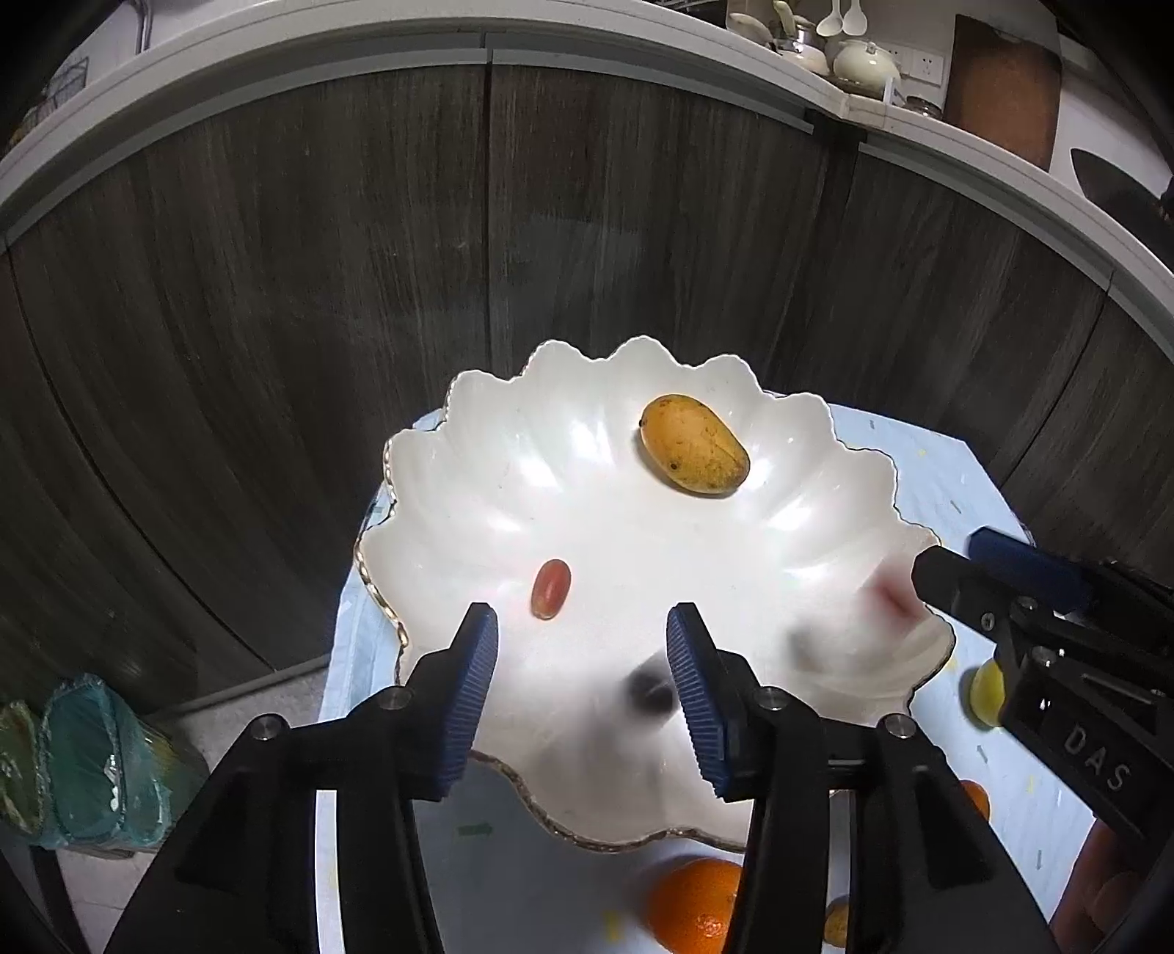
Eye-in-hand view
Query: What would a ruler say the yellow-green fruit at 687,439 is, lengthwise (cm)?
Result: Approximately 7.4 cm.
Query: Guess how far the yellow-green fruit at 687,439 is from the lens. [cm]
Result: The yellow-green fruit at 687,439 sits about 26.0 cm away.
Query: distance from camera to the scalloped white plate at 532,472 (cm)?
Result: Roughly 26.4 cm from the viewpoint.
